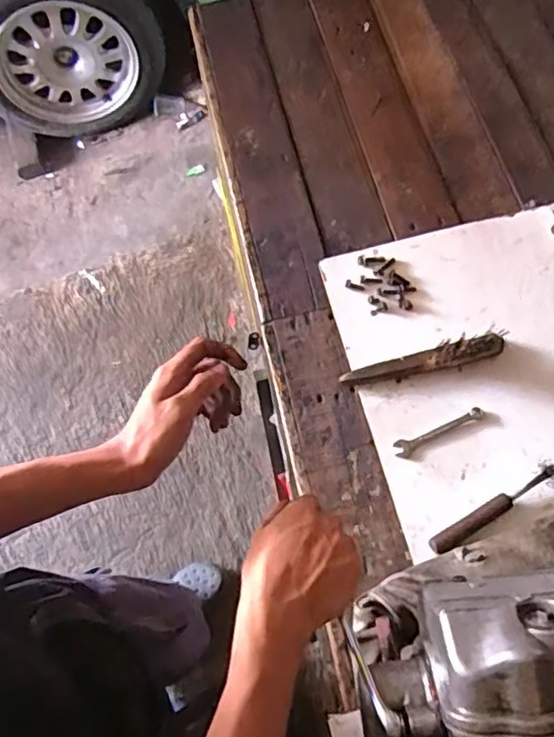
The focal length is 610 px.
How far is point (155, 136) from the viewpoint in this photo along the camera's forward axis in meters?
1.855

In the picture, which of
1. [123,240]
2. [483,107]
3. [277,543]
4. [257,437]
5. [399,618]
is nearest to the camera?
[277,543]

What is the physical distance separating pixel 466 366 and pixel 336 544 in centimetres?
37.3

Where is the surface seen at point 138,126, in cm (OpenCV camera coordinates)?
(-43.3, -75.6, 186.8)

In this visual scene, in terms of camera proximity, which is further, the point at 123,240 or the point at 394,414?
the point at 123,240

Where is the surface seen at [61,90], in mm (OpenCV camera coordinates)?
(-621, -803, 1718)

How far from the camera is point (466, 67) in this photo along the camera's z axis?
975 millimetres

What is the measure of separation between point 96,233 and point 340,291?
1181 millimetres

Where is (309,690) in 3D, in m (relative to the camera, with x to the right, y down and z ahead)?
(0.065, 0.650, 1.237)

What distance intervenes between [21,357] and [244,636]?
1.285 meters

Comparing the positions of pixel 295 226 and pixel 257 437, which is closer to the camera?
pixel 295 226

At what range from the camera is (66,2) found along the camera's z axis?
1.511 meters

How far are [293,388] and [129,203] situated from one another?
1.253 meters

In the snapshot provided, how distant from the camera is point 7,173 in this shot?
6.288ft

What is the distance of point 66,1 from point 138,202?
54.0cm

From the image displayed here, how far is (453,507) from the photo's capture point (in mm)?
709

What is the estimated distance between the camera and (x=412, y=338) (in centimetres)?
77.8

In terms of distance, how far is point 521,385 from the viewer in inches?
29.82

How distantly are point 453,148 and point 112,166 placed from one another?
49.02 inches

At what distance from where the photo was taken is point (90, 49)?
1653 millimetres

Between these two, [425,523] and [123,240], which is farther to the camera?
[123,240]

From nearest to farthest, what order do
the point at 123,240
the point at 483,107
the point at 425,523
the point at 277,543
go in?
the point at 277,543
the point at 425,523
the point at 483,107
the point at 123,240

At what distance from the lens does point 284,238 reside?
0.873 m
